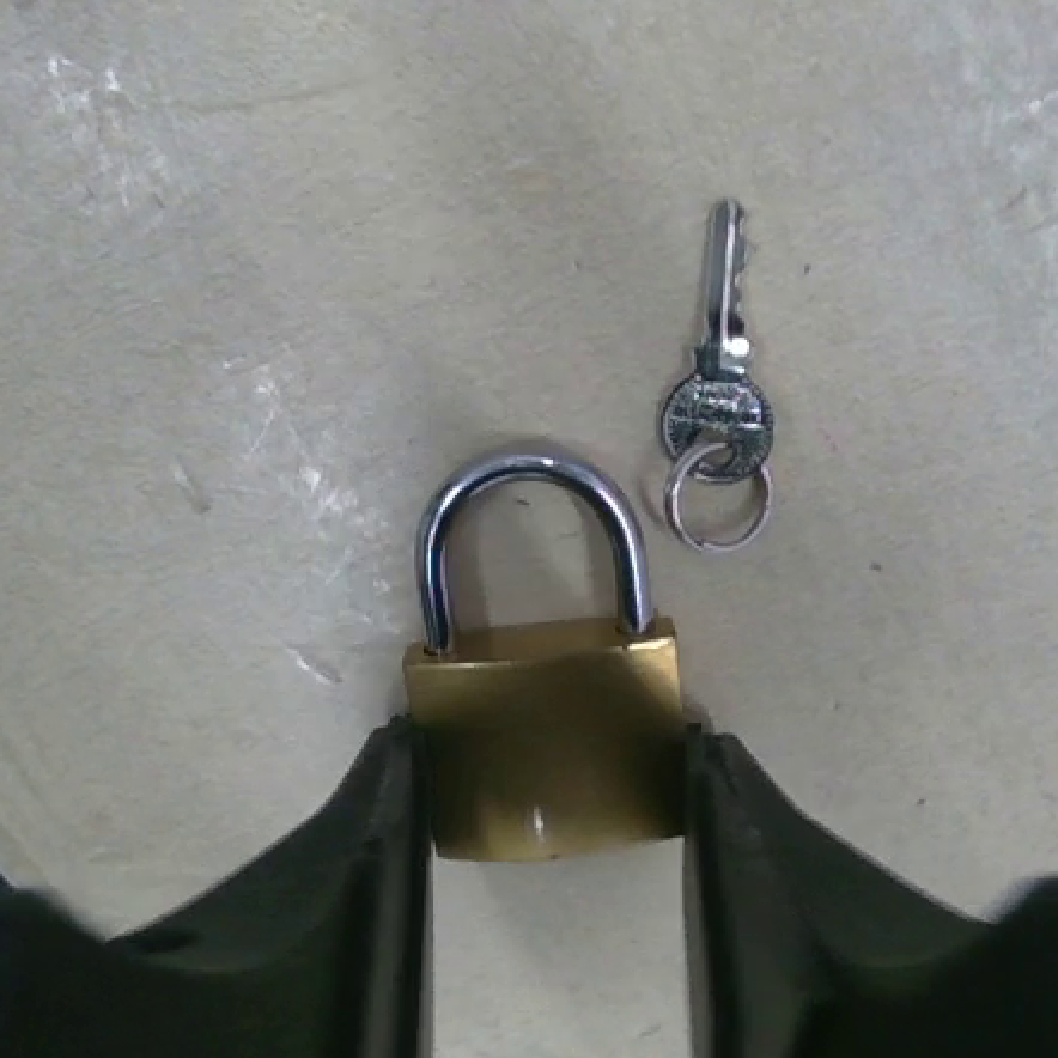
Prompt: Whats the length of the brass padlock at (546, 712)
[1] 55 mm
[2] 82 mm
[3] 37 mm
[4] 122 mm
Response: [1] 55 mm

Prompt: Work out how far the brass padlock at (546, 712) is from the key at (716, 410).
[1] 90 mm
[2] 46 mm
[3] 23 mm
[4] 178 mm
Response: [2] 46 mm

Prompt: How wide must the gripper open to fit around the brass padlock at (546, 712)?
[1] 16 mm
[2] 25 mm
[3] 54 mm
[4] 36 mm
Response: [4] 36 mm

Prompt: From where this photo was taken, how far away is the brass padlock at (546, 712)?
[1] 343 mm
[2] 140 mm
[3] 538 mm
[4] 219 mm
Response: [2] 140 mm

